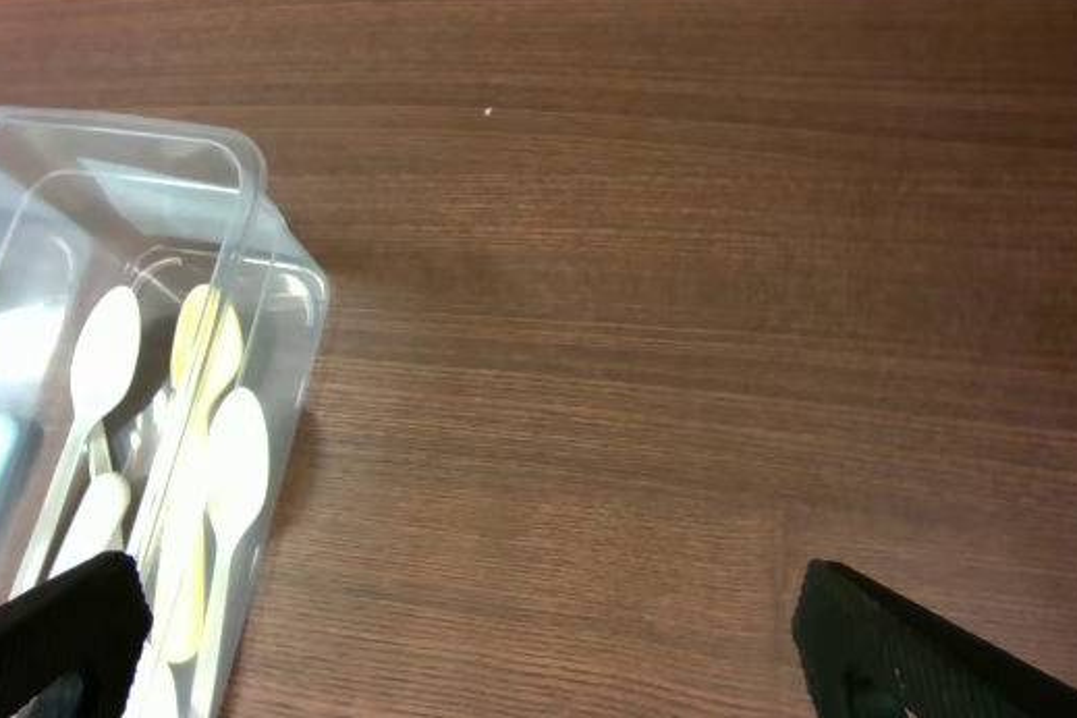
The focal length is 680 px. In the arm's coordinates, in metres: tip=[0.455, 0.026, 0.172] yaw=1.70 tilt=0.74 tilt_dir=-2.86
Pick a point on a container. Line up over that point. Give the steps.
Container: pixel (94, 202)
Going straight down, the gripper lands at: (531, 563)
Error right in the picture ≈ -0.189 m
Error up in the picture ≈ 0.151 m
Picture right, in the arm's axes = (cos(yaw), sin(yaw)) = (cos(1.70), sin(1.70)) = (-0.129, 0.992)
Picture up, in the arm's axes = (-sin(yaw), cos(yaw)) = (-0.992, -0.129)
Move = error right × picture right + error up × picture up = -0.189 × (-0.129, 0.992) + 0.151 × (-0.992, -0.129) = (-0.125, -0.207) m
Goal = tip + move = (0.455, 0.026) + (-0.125, -0.207) = (0.330, -0.181) m
Distance to move = √((-0.125)² + (-0.207)²) = 0.242 m
Lined up before moving (within 0.02 m)? 0.242 ≥ 0.02, so no
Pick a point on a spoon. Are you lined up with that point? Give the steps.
Spoon: pixel (104, 364)
Going straight down, the gripper lands at: (531, 563)
Error right in the picture ≈ -0.191 m
Error up in the picture ≈ 0.083 m
Picture right, in the arm's axes = (cos(yaw), sin(yaw)) = (cos(1.70), sin(1.70)) = (-0.129, 0.992)
Picture up, in the arm's axes = (-sin(yaw), cos(yaw)) = (-0.992, -0.129)
Move = error right × picture right + error up × picture up = -0.191 × (-0.129, 0.992) + 0.083 × (-0.992, -0.129) = (-0.058, -0.200) m
Goal = tip + move = (0.455, 0.026) + (-0.058, -0.200) = (0.397, -0.174) m
Distance to move = √((-0.058)² + (-0.200)²) = 0.208 m
Lined up (within 0.02 m)? 0.208 ≥ 0.02, so no
